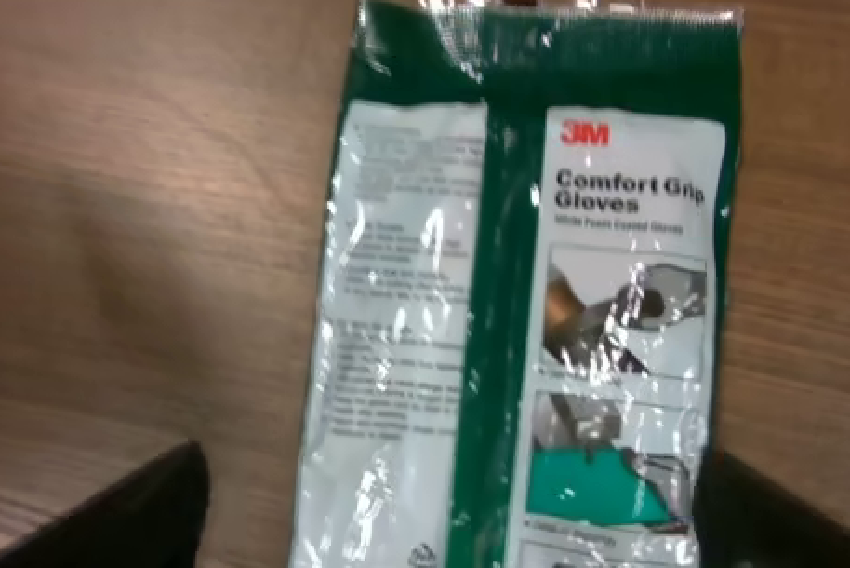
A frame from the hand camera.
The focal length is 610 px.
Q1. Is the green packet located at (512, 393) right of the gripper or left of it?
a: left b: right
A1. b

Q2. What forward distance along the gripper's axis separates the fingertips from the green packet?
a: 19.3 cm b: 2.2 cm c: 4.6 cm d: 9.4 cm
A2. d

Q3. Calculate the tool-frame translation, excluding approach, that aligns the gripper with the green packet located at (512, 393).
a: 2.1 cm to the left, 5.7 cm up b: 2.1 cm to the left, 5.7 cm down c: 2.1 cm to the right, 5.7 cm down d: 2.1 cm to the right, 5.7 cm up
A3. c

